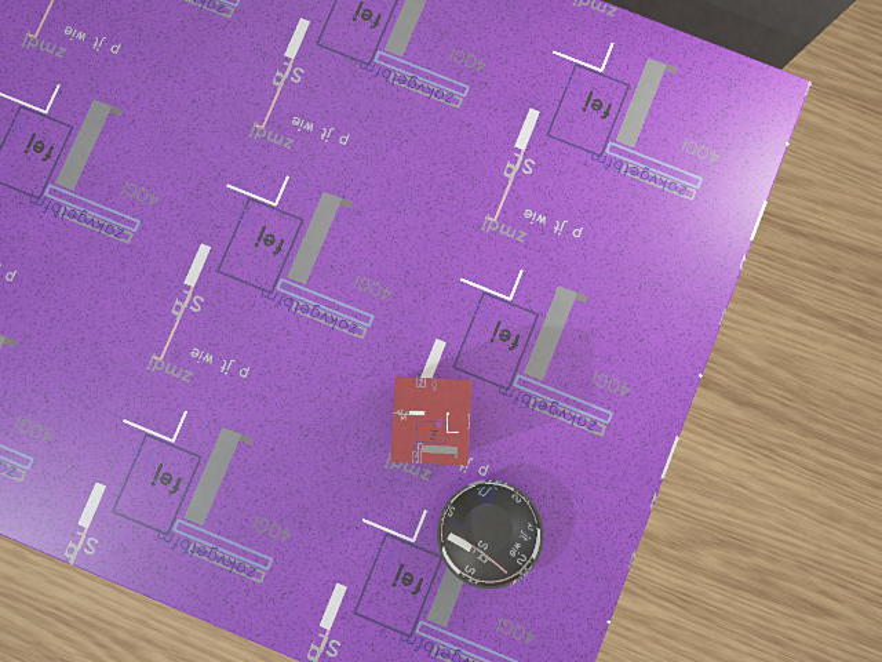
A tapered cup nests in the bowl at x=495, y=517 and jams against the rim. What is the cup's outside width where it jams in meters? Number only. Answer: 0.086
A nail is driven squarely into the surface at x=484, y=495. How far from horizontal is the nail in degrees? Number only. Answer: 51
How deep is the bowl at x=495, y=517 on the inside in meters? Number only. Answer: 0.024
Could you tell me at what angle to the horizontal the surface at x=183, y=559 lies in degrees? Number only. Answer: 0
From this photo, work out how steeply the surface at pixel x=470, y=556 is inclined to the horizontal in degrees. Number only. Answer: 37
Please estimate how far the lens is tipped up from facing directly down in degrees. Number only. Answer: 5
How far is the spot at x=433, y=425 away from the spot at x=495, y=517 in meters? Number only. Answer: 0.138
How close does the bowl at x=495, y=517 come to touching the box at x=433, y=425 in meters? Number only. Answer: 0.023
